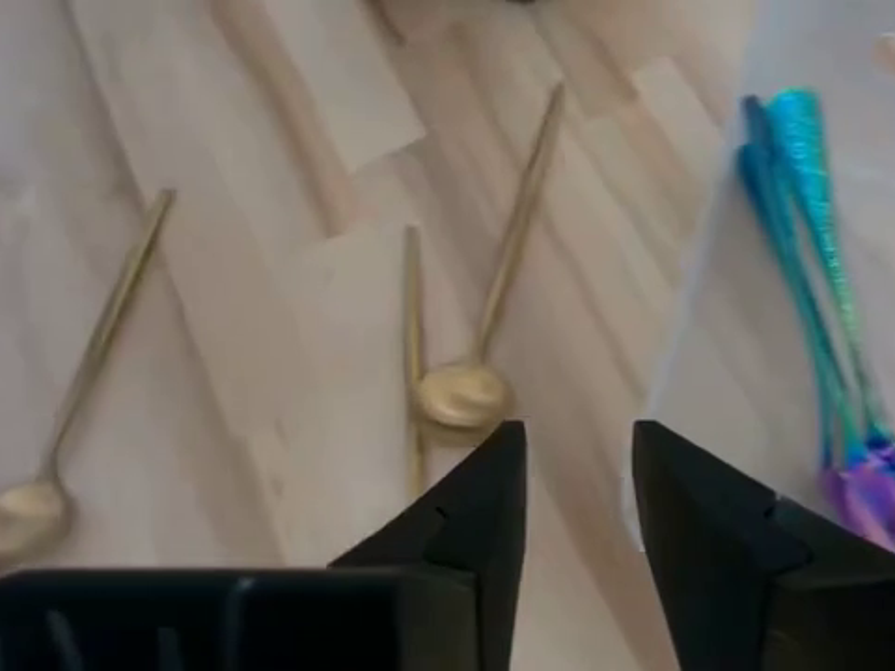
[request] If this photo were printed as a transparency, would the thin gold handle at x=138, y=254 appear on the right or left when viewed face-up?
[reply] Left
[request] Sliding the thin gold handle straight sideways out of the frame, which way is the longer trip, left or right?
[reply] Right
